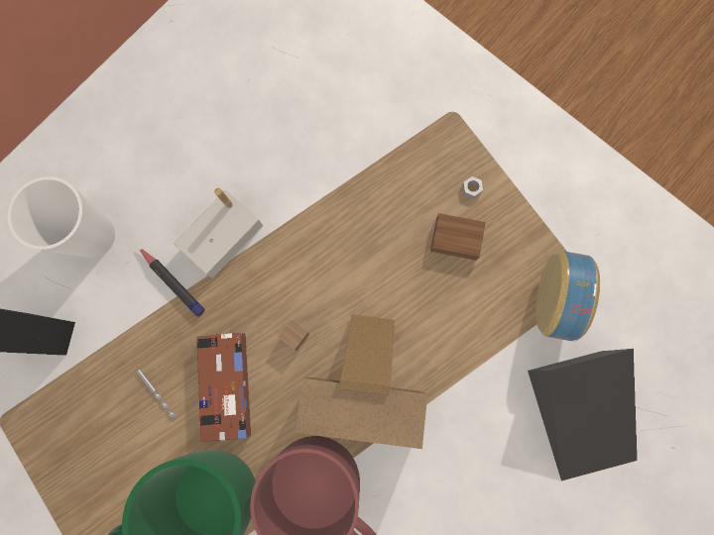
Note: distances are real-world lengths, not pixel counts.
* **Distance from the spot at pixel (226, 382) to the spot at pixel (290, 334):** 7.8 centimeters
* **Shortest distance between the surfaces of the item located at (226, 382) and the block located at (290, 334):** 3.6 centimeters
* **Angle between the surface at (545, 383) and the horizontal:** 90 deg
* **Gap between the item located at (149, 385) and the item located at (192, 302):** 7.9 centimeters
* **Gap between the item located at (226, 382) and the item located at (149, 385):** 3.0 centimeters
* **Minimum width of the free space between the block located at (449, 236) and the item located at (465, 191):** 2.9 centimeters
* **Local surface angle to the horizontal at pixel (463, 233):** 0 deg
